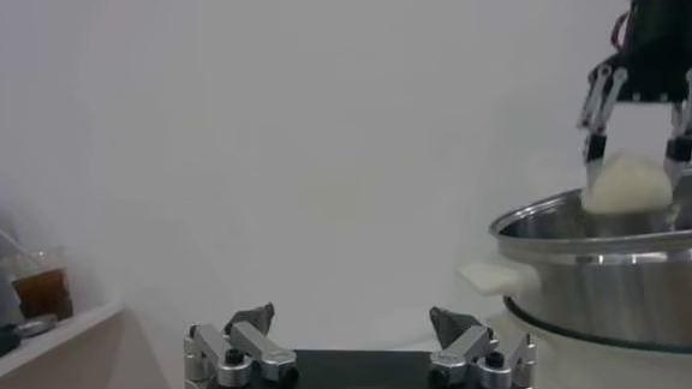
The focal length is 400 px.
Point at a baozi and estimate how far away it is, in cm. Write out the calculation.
Pixel: (627, 185)
Opposite edges: (627, 151), (627, 213)
Size in the image = 213 - 151 = 62 px
True size ≈ 5.5 cm
Distance from the camera = focal length × true size / size in the image = 400 × 5.5 / 62 = 35.5 cm
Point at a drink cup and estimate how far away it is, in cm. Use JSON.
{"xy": [42, 288], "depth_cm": 64.6}
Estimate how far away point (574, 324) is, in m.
0.295
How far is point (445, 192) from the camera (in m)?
0.661
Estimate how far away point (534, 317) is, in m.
0.333
